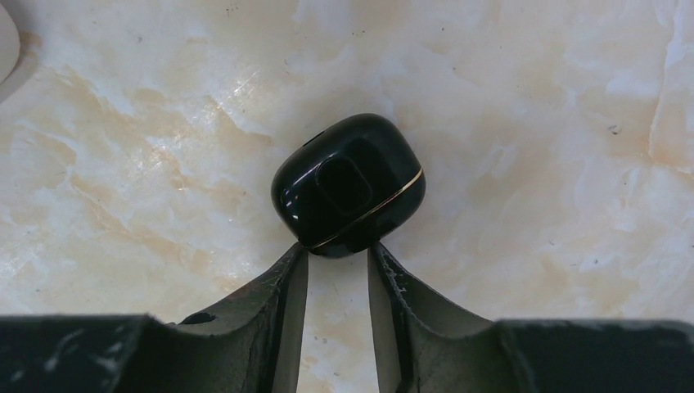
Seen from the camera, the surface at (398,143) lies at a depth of 0.125 m.
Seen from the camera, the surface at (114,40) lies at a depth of 0.117 m.
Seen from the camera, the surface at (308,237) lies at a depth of 0.128 m.
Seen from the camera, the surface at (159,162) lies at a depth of 0.132 m.
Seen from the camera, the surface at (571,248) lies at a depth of 0.170 m.
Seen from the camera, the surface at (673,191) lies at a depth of 0.167 m.
